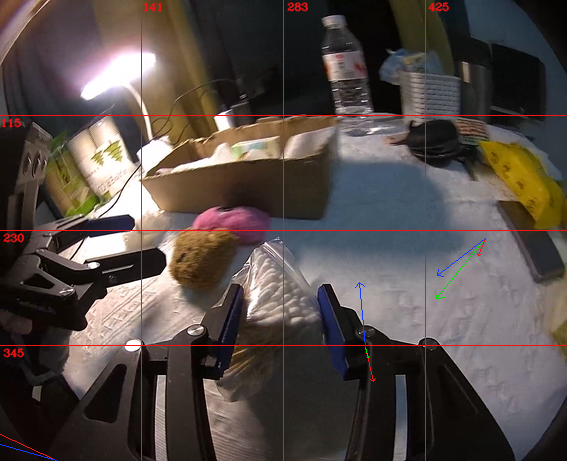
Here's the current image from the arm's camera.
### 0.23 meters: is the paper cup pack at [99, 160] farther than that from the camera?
yes

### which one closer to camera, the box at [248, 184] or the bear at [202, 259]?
bear

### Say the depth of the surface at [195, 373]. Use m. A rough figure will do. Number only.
0.05

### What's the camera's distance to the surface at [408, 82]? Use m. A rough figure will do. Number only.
0.26

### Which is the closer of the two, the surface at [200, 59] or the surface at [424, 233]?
surface at [424, 233]

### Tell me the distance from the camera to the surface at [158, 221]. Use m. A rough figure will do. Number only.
0.26

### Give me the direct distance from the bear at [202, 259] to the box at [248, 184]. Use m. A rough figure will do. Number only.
0.08

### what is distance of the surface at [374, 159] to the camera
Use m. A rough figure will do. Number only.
0.26

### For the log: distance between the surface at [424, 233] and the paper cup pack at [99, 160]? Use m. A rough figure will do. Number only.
0.64

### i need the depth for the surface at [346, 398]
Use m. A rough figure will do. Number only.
0.09

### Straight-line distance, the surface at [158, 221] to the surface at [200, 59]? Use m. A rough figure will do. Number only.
0.55

